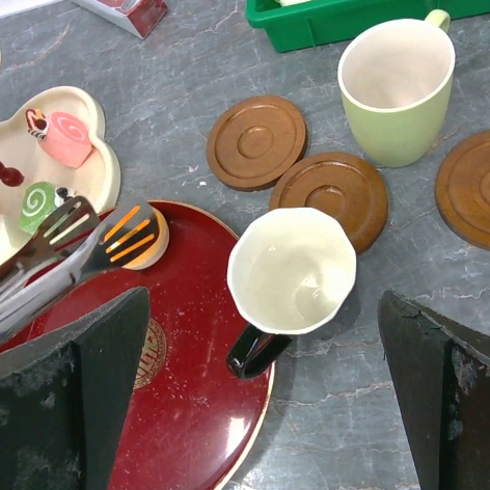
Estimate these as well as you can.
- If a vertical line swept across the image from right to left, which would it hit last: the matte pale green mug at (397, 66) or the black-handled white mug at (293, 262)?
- the black-handled white mug
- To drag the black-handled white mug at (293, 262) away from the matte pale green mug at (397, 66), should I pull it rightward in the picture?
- no
